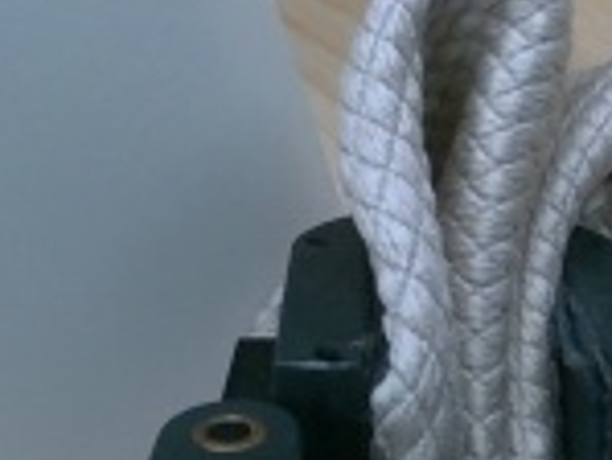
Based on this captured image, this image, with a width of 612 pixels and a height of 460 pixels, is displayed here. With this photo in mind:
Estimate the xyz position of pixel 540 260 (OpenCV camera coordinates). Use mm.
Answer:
(23, 3, 86)

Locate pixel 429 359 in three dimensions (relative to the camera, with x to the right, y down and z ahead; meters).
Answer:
(0.011, 0.011, 0.077)

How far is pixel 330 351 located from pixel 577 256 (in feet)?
0.101

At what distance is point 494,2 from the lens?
8.3cm

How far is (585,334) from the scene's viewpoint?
3.06 inches

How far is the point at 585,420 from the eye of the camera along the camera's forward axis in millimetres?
76

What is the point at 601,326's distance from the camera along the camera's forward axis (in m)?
0.076

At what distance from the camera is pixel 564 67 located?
0.085 m

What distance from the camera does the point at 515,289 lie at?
0.086m

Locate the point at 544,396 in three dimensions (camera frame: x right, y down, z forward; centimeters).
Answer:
(2.2, 1.6, 8.2)

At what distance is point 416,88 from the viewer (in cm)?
8.2

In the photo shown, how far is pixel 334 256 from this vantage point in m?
0.091

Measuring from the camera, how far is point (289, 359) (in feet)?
0.239
